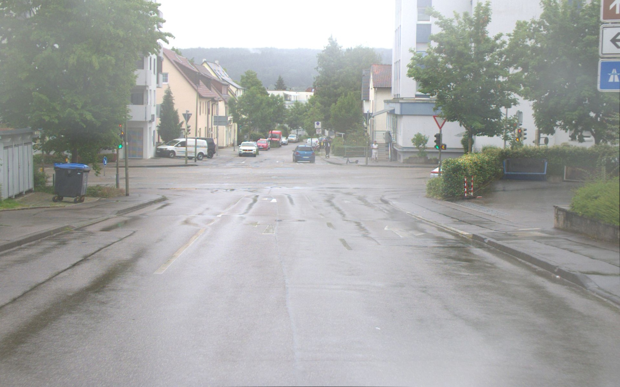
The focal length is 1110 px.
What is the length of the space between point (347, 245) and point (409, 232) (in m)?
4.63

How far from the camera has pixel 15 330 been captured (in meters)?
10.1

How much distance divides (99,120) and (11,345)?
33885 mm

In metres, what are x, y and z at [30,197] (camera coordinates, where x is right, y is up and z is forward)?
(-9.32, -0.27, 37.15)

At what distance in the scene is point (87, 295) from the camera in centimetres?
1258

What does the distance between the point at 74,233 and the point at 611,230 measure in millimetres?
10881

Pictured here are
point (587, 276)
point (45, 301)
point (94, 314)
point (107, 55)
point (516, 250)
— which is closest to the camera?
point (94, 314)

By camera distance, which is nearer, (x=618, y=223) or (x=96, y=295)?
(x=96, y=295)

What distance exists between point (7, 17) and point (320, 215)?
18.3 m

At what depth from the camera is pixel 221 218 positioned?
93.9 ft

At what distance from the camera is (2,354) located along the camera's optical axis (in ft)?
28.9

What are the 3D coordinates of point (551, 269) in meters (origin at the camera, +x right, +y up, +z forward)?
(3.73, -1.21, 16.92)

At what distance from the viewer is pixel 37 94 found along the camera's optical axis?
4171 cm

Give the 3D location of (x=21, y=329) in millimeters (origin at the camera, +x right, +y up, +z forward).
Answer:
(-2615, -1267, 10099)

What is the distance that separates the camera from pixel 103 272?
15.4 m

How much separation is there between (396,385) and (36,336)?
11.7ft

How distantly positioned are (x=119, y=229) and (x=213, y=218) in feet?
15.6

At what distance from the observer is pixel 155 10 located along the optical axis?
43315mm

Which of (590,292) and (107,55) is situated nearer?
(590,292)

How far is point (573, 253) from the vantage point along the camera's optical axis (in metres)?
17.6

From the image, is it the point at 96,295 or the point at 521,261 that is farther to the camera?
the point at 521,261

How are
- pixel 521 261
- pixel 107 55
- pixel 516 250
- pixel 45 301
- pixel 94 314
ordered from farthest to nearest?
pixel 107 55
pixel 516 250
pixel 521 261
pixel 45 301
pixel 94 314

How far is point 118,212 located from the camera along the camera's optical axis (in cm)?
3159
